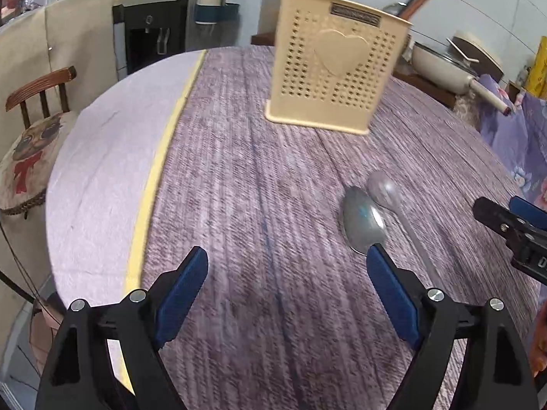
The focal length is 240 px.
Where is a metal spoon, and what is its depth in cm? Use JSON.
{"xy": [362, 223], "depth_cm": 16.0}
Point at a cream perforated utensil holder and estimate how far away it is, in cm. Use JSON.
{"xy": [339, 49], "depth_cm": 20.8}
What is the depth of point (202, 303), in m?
0.12
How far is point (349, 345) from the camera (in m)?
0.11
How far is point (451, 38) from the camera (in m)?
0.82
